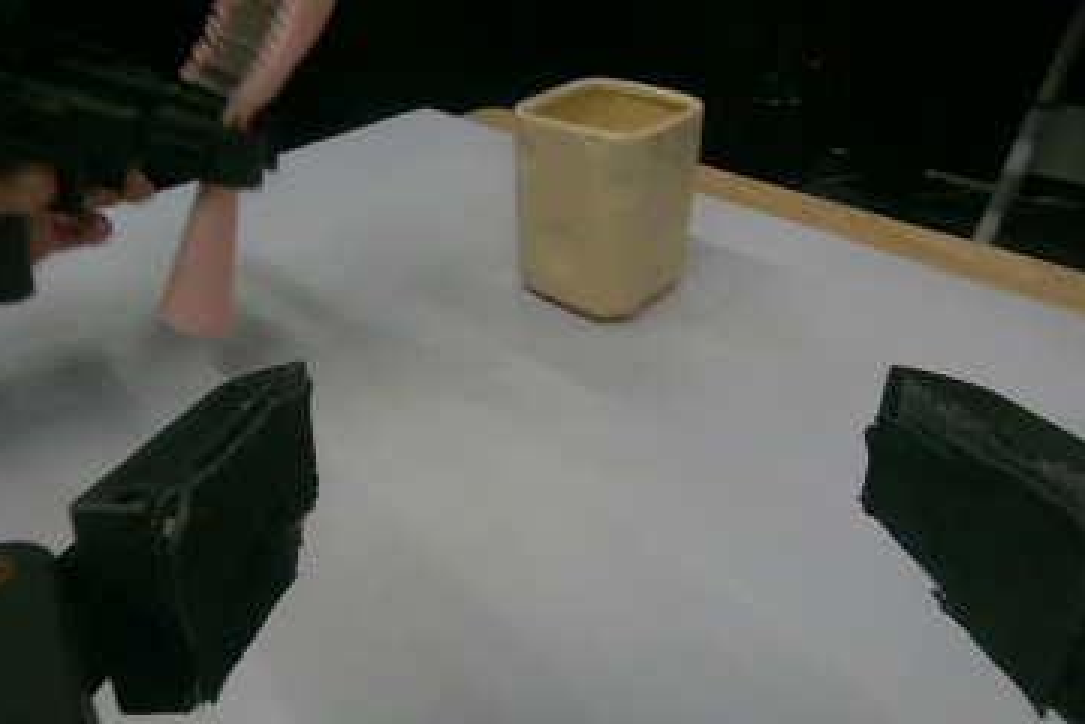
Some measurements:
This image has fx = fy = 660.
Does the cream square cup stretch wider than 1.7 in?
yes
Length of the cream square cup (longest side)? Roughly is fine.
5 in
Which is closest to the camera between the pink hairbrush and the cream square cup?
the pink hairbrush
